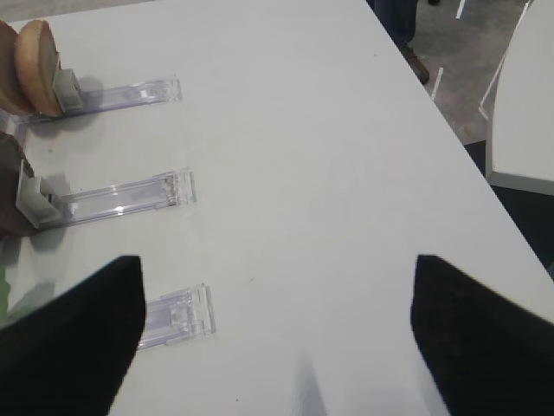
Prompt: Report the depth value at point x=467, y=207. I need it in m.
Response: 0.383 metres.

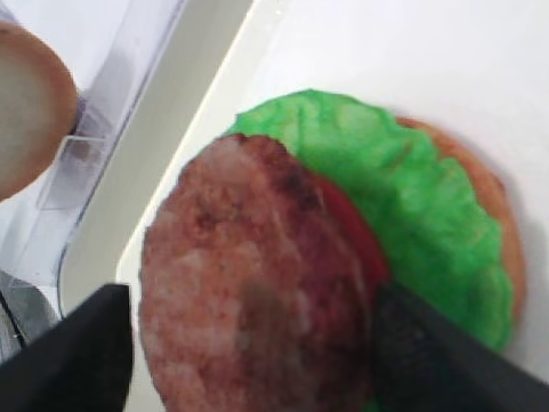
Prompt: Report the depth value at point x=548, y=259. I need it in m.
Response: 0.148 metres.

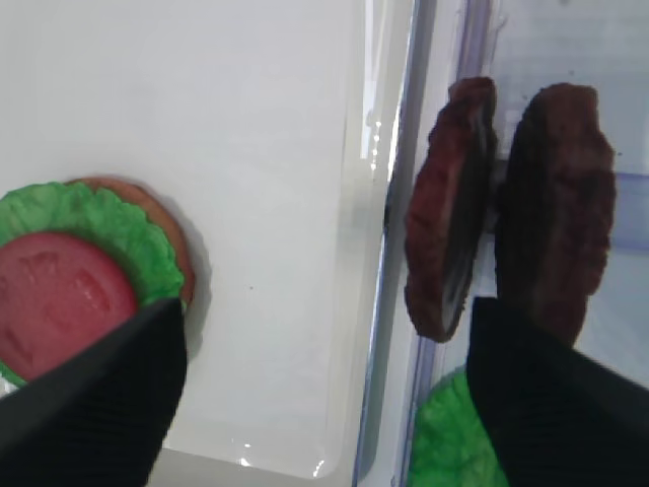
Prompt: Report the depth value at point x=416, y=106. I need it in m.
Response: 0.222 metres.

